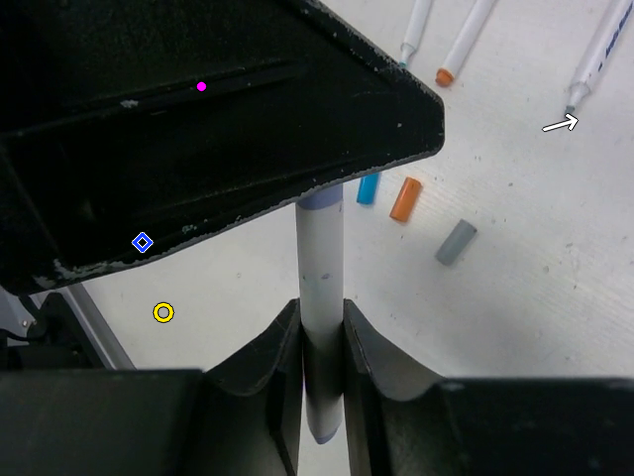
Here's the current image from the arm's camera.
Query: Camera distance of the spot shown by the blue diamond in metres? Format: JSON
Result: {"result_m": 0.06}
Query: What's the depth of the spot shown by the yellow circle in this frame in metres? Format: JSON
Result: {"result_m": 0.37}
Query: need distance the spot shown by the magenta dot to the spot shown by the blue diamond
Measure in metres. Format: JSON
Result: {"result_m": 0.03}
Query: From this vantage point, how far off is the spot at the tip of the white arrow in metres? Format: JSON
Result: {"result_m": 0.24}
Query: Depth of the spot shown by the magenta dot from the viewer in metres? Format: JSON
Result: {"result_m": 0.06}
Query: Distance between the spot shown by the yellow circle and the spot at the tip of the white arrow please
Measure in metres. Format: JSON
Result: {"result_m": 0.37}
